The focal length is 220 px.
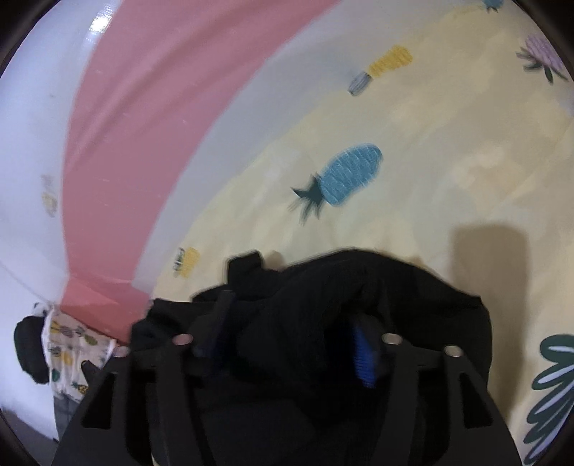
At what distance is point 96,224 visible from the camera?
645mm

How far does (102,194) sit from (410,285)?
85.8cm

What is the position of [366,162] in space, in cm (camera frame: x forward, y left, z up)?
(26.3, -10.7, 10.3)

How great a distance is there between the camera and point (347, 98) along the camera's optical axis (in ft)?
1.148

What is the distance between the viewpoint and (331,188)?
0.295 metres

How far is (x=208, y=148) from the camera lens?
1.649 feet

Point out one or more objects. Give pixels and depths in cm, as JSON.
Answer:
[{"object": "bed sheet", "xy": [448, 161], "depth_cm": 16.9}]

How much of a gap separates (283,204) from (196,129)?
1.035 ft

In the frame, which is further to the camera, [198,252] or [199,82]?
[198,252]

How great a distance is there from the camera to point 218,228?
536 millimetres

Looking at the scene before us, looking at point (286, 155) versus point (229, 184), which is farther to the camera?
point (229, 184)

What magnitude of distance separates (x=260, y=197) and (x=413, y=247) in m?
0.324

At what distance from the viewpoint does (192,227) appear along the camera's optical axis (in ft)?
2.256

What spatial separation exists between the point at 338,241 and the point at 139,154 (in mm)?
578

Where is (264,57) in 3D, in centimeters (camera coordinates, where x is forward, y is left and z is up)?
(34.8, 4.2, 39.1)

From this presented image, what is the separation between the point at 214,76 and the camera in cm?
37.0

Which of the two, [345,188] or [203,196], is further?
[203,196]

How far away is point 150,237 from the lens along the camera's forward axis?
2.346 feet
